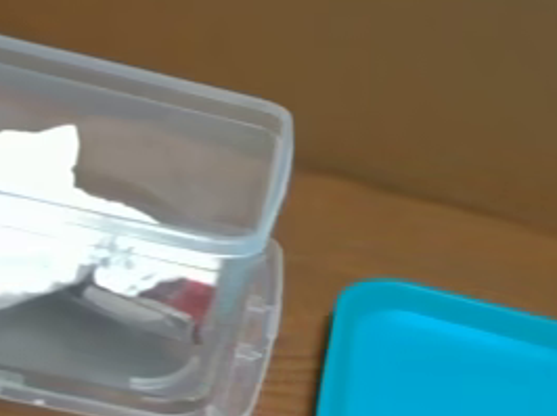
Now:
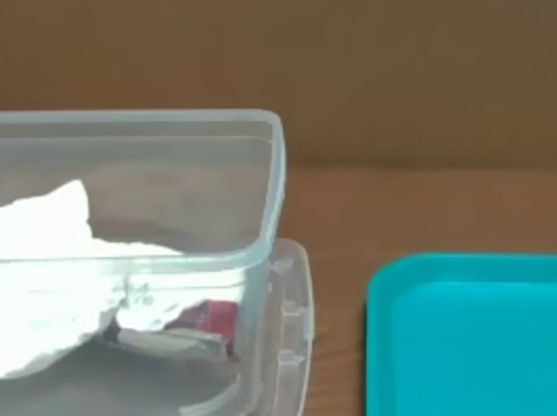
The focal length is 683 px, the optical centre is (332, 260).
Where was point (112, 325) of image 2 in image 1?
[86, 280]
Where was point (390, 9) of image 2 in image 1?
[414, 37]
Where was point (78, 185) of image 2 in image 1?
[72, 130]
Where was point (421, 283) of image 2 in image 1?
[387, 308]
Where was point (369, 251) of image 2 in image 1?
[341, 265]
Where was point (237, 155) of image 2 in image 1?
[237, 141]
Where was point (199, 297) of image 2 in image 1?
[177, 274]
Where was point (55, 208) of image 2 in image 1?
[42, 147]
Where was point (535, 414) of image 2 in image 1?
out of view
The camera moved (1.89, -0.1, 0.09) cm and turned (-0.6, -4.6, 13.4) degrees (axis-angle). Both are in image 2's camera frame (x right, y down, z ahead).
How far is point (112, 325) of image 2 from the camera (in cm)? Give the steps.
In image 1: (86, 280)
Lens distortion: small
Without the rotation = (86, 280) rotated by (0.6, 4.6, -13.4) degrees = (156, 321)
Shift in x = 156 - 112 = 44 px
Pixels from centre = 156 - 332 = -176 px
Depth = (focal length · move right - pixels from centre · move ahead) / shift = (683 · 1.89 - (-176) · 0.09) / 44 = (1290.87 - (-15.84)) / 44 = 1306.71 / 44 = 29.7 cm
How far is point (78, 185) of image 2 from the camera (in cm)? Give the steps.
In image 1: (72, 130)
Lens distortion: small
Without the rotation = (72, 130) rotated by (0.6, 4.6, -13.4) degrees = (109, 182)
Shift in x = 109 - 78 = 31 px
Pixels from centre = 109 - 332 = -223 px
Depth = (focal length · move right - pixels from centre · move ahead) / shift = (683 · 1.89 - (-223) · 0.09) / 31 = (1290.87 - (-20.07)) / 31 = 1310.94 / 31 = 42.3 cm
